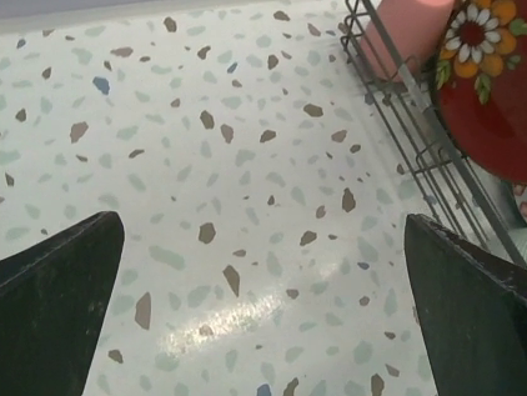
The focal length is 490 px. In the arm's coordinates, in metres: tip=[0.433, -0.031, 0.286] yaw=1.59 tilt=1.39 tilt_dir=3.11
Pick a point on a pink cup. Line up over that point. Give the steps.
Pink cup: at (415, 8)
Spot straight below the gripper: (188, 353)
Gap right in the image ≈ 0.167 m
Gap up in the image ≈ 0.283 m
Image right, in the arm's axes = (cos(yaw), sin(yaw)) = (cos(1.59), sin(1.59)) = (-0.019, 1.000)
Image up, in the arm's axes = (-sin(yaw), cos(yaw)) = (-1.000, -0.019)
Move = gap right · image right + gap up · image up = 0.167 · (-0.019, 1.000) + 0.283 · (-1.000, -0.019) = (-0.286, 0.162) m
Target = tip + move = (0.433, -0.031) + (-0.286, 0.162) = (0.147, 0.131) m
Distance to move = √((-0.286)² + 0.162²) = 0.329 m
Lined up already (within 0.02 m)? 0.329 ≥ 0.02, so no
